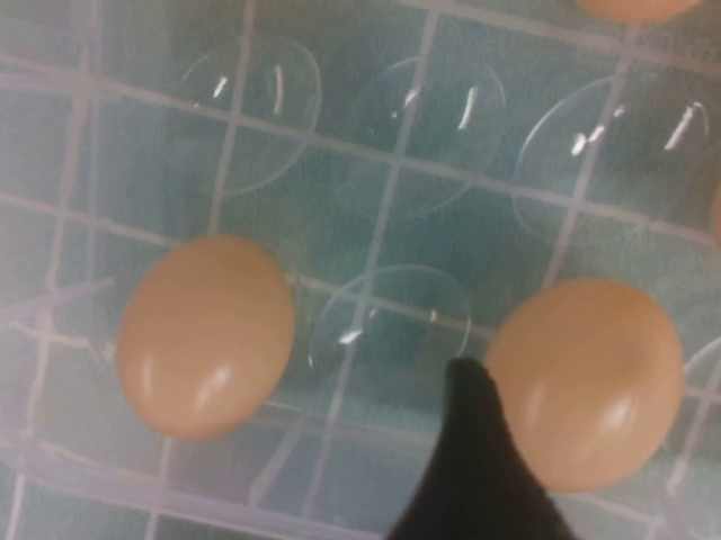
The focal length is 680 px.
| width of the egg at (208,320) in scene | 0.051 meters |
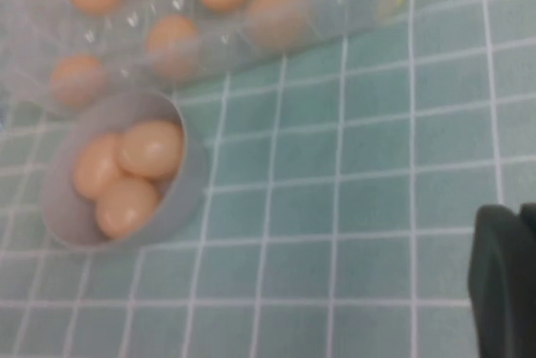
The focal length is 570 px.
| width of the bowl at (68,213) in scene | 0.120 meters |
